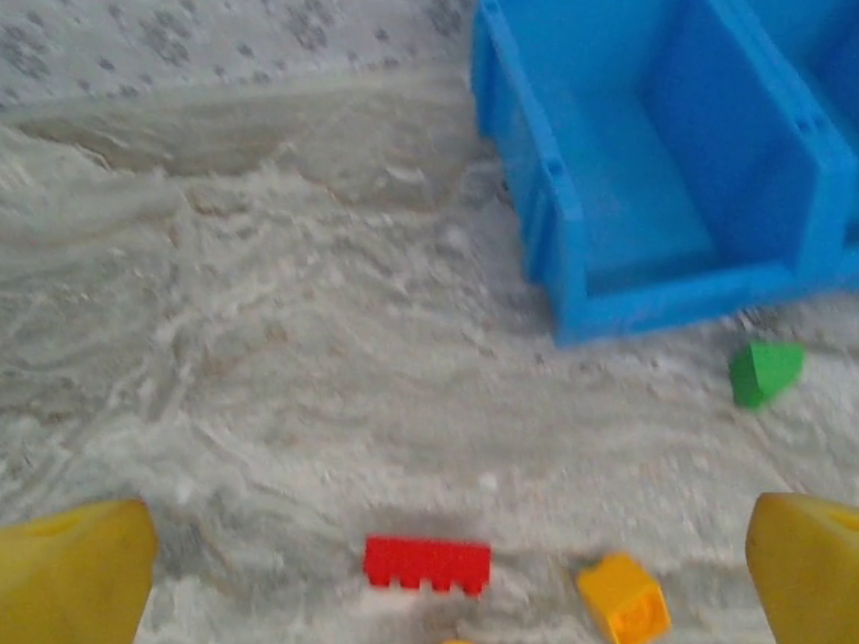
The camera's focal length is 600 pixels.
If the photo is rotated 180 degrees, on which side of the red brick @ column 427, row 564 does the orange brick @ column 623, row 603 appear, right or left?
Left
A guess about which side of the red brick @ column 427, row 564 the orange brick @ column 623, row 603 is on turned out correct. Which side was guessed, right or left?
Right
